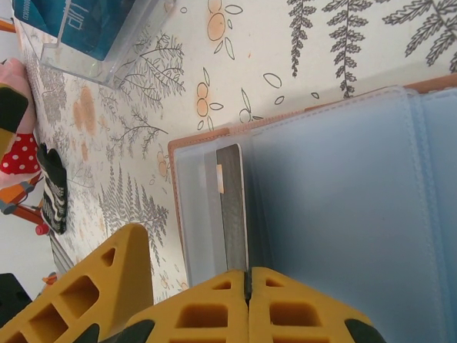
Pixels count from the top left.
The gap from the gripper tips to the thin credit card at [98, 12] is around 17.5 centimetres.
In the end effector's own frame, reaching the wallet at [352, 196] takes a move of 3.1 centimetres right, 2.6 centimetres up and 1.0 centimetres forward.
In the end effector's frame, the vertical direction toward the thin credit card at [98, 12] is up.
